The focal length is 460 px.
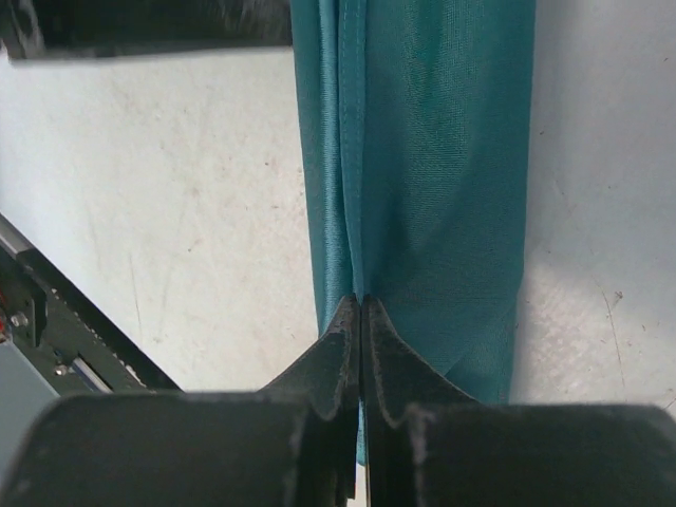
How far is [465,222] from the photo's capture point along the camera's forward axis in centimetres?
14.9

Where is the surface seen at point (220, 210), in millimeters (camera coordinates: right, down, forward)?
(-59, -22, 235)

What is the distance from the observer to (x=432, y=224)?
5.90 inches

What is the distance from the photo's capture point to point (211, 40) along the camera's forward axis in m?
0.150

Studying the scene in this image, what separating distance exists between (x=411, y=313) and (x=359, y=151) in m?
0.057

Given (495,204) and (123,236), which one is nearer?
(495,204)

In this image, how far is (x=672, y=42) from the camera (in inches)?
4.50

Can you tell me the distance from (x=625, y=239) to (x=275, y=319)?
0.540 feet

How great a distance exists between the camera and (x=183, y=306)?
0.928 feet

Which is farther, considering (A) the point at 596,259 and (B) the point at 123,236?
(B) the point at 123,236

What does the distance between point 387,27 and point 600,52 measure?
0.063 m

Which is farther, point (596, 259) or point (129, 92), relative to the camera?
point (129, 92)

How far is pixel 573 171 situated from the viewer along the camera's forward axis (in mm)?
138

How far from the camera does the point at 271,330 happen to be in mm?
243

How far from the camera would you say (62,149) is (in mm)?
301

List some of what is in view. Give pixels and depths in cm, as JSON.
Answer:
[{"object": "napkin", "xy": [432, 158], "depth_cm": 14.5}]

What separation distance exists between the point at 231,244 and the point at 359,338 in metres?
0.145

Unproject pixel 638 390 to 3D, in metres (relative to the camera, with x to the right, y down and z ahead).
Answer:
(0.102, 0.047, 0.147)
